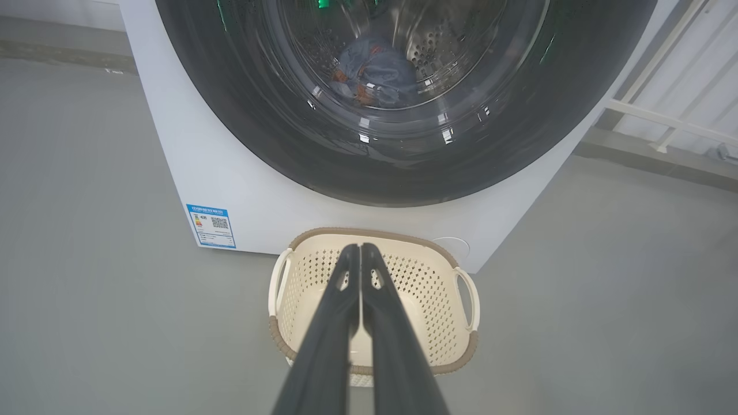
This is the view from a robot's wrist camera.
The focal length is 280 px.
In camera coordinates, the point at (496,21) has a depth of 32.6 centimetres.
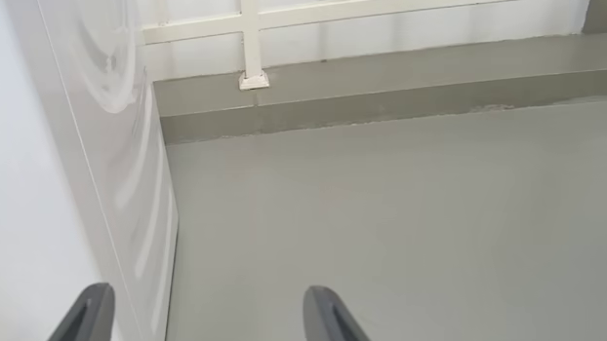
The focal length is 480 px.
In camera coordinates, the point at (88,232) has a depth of 33.9 centimetres.
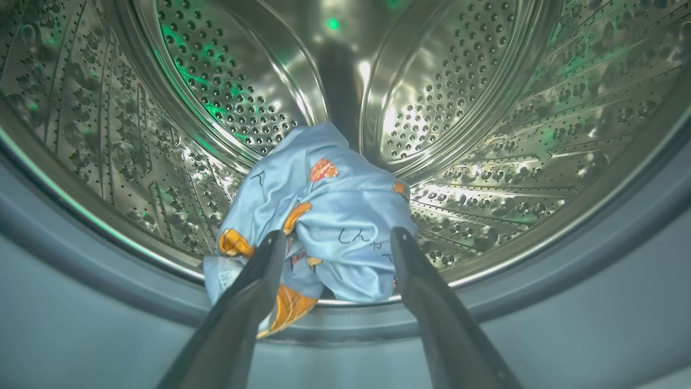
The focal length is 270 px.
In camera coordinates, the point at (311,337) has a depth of 14.6 centimetres.
